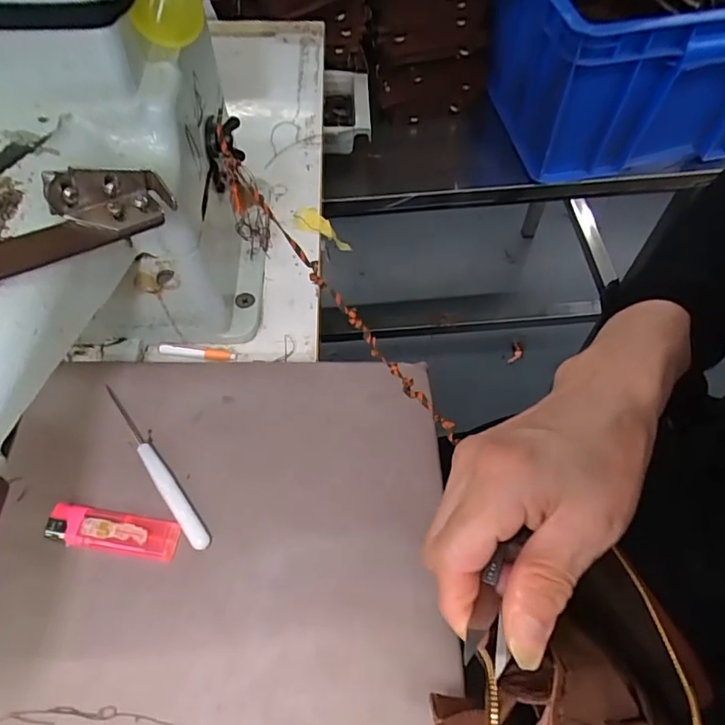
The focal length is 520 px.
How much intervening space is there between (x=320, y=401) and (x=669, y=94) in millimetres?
580

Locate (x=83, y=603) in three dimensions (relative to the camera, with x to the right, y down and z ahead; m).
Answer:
(-0.162, 0.140, 0.302)

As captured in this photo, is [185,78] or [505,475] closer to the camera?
[505,475]

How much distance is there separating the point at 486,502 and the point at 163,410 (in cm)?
24.7

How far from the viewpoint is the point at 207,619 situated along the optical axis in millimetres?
299

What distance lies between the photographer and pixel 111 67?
0.264m

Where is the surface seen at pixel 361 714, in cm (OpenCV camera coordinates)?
(-0.1, 18.7, 27.6)

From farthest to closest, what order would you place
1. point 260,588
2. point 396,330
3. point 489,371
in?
1. point 489,371
2. point 396,330
3. point 260,588

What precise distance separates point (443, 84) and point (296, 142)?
0.410 meters

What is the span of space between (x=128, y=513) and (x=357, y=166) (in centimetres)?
62.0

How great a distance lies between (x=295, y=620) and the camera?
302 millimetres

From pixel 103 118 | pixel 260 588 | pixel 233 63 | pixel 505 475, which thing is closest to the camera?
pixel 505 475

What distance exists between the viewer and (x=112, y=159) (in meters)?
0.286

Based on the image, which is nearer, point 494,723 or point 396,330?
point 494,723

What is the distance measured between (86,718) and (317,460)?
0.184 meters

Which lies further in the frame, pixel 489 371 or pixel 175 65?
pixel 489 371

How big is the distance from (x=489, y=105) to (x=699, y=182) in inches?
13.62

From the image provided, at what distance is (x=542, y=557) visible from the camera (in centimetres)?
21.3

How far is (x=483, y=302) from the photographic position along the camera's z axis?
4.908 ft

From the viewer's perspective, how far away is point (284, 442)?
1.168 feet

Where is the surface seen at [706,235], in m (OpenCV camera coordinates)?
(0.254, -0.094, 0.383)

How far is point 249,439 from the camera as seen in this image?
35.7 centimetres

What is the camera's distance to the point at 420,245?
1.507 metres
